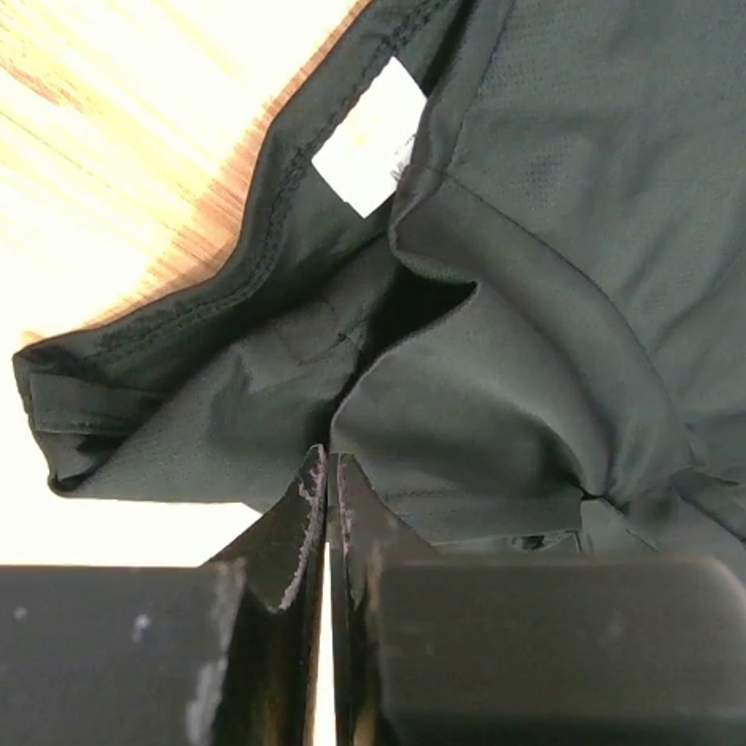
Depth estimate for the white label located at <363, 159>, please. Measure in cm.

~15.4 cm

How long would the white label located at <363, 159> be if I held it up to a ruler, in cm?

~3.1 cm

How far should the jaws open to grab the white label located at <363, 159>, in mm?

~19 mm

